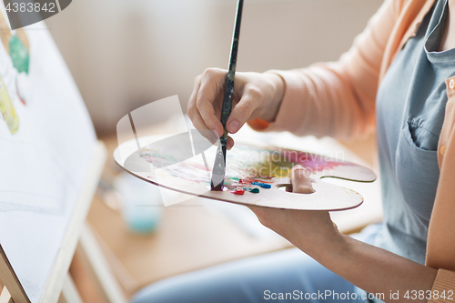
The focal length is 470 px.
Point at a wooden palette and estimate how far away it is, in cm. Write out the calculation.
Position in the image: (241, 170)
Edge pixels: (114, 156), (372, 181)
Apparent span = √((372 − 114)² + (181 − 156)²) = 259 px
Actual span ≈ 37.0 cm
Distance = focal length × actual span ÷ apparent span = 470 × 37.0 ÷ 259 = 67.1 cm
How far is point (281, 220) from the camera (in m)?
0.621
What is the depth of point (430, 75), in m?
0.704
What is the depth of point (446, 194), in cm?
59.5
